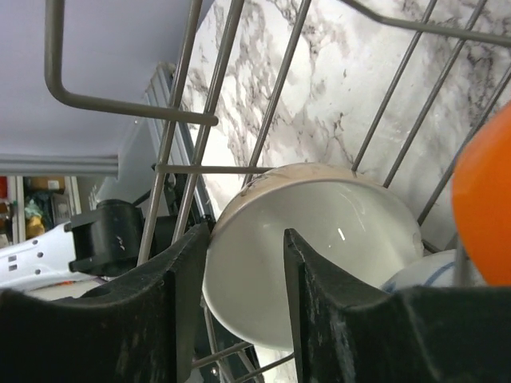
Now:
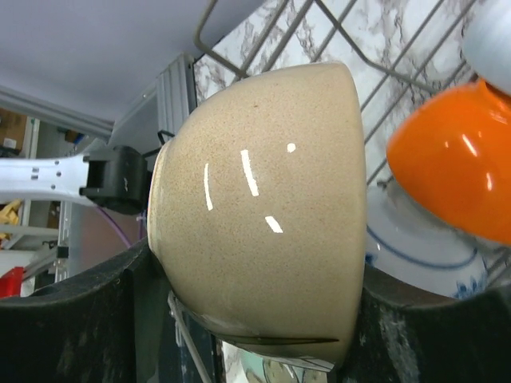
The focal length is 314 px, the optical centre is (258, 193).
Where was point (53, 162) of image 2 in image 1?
[30, 243]
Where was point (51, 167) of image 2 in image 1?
[30, 249]
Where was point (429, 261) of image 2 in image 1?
out of view
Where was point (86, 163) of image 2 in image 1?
[69, 233]
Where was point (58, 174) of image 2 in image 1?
[40, 255]
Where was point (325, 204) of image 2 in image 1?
moved
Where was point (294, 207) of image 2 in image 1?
moved
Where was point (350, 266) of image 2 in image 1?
moved
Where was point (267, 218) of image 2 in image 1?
moved
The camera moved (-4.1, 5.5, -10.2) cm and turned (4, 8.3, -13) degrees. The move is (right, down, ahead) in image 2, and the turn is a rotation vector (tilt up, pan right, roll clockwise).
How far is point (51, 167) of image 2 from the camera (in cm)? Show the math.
In image 1: (30, 249)
Lens distortion: small
With the camera's turn undone = (30, 249) rotated by (-4, -8.3, 13) degrees = (-62, 214)
Shift in x = -62 − 51 = -113 px
Pixels from centre = -62 − 258 = -320 px
Depth = (focal length × move right − pixels from centre × move ahead) / shift = (314 × (-4.1) − (-320) × (-10.2)) / (-113) = (-1287.4 − 3264) / (-113) = -4551.4 / (-113) = 40.3 cm
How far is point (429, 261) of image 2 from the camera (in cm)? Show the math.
In image 1: out of view, so can't triangulate
Estimated depth ≈ 17.3 cm
